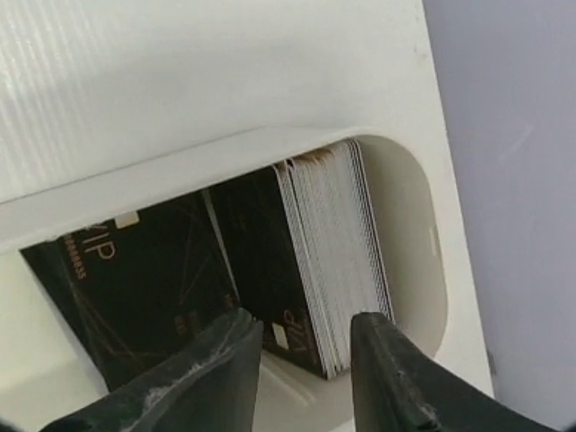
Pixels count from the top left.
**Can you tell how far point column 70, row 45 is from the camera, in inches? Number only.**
8.8

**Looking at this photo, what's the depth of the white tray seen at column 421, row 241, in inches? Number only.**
8.7

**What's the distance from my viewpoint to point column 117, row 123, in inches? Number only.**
9.2

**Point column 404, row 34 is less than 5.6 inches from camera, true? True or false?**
false

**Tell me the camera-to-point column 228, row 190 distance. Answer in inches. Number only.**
9.0

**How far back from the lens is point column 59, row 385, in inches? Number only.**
9.2

